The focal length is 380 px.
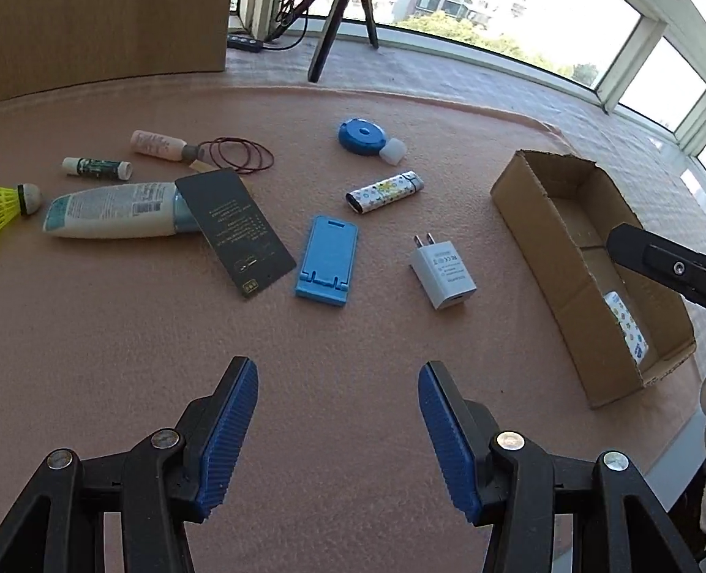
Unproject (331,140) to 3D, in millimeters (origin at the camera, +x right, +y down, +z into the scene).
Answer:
(-21, -148, 363)

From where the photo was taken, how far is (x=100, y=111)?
0.310 meters

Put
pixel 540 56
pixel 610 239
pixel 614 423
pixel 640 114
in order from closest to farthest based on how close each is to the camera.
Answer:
pixel 610 239, pixel 614 423, pixel 540 56, pixel 640 114

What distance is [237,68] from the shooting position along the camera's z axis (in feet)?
1.331

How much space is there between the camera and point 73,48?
286 mm

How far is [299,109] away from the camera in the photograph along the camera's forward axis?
1.243 ft

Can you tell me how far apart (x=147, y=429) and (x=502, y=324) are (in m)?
0.275

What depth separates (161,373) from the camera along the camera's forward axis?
8.26 inches

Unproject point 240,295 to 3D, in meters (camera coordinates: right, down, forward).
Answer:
(-0.077, 0.007, 0.252)

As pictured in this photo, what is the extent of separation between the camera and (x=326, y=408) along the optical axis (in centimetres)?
22.9

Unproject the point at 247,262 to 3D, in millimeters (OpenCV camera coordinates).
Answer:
(-74, -17, 256)

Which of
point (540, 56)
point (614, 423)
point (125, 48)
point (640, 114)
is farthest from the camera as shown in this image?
point (640, 114)

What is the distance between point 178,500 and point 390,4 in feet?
2.326

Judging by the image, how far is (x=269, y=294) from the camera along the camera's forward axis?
25.9 cm

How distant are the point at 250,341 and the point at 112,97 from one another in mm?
335

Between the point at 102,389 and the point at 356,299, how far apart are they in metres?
0.187

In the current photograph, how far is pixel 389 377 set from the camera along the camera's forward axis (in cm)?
25.0

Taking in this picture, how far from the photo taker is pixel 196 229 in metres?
0.254

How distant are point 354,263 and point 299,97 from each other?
231 mm

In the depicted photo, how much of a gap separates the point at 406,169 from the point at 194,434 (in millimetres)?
342

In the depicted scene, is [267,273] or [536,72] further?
[536,72]

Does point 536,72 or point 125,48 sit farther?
point 536,72

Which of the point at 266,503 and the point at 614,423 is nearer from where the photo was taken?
the point at 266,503
